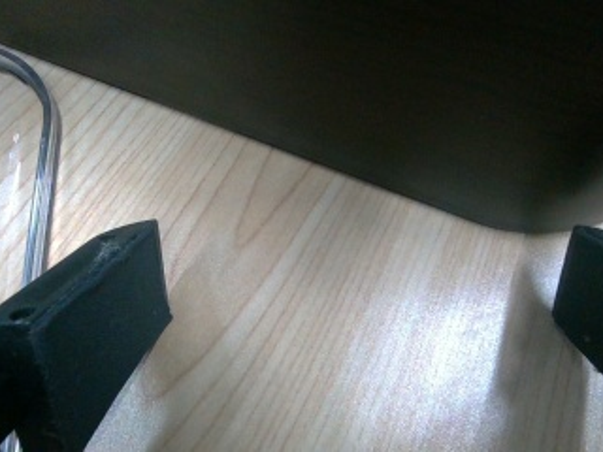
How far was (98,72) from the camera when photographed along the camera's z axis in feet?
0.401

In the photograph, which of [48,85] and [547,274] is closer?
[547,274]

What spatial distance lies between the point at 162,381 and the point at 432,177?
0.249 ft

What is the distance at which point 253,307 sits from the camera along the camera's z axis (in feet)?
0.316

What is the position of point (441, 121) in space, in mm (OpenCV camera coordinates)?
(27, -20, 78)

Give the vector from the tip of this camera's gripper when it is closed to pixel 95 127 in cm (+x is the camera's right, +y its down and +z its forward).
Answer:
(-7.5, -3.6, 0.8)

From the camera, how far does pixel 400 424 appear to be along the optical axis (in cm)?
8.4

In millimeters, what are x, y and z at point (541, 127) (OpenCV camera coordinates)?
(42, -17, 70)

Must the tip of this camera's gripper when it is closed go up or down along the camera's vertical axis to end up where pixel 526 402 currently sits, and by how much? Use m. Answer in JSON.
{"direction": "down", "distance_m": 0.030}

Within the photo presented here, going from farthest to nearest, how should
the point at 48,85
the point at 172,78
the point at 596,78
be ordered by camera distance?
the point at 48,85
the point at 172,78
the point at 596,78

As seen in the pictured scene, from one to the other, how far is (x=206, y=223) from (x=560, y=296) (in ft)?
0.275

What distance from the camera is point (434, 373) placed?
8.8 centimetres

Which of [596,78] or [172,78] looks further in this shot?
[172,78]

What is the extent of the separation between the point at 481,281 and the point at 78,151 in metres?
0.113

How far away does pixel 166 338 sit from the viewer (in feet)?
0.309

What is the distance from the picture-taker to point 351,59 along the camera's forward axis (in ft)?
0.248

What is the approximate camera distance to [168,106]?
0.121m

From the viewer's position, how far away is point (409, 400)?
3.39 inches

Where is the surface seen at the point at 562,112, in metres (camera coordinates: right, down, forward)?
(0.043, -0.019, 0.065)

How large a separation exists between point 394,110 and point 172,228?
0.062 m

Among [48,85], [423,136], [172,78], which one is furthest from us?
[48,85]

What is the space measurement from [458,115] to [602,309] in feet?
0.144

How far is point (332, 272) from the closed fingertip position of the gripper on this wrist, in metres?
0.016

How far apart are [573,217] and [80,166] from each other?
12.7 cm

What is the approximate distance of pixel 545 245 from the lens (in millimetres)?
100

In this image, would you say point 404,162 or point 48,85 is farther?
point 48,85

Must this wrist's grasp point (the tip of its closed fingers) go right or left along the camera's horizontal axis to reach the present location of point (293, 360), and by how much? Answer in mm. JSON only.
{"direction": "left", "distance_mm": 17}
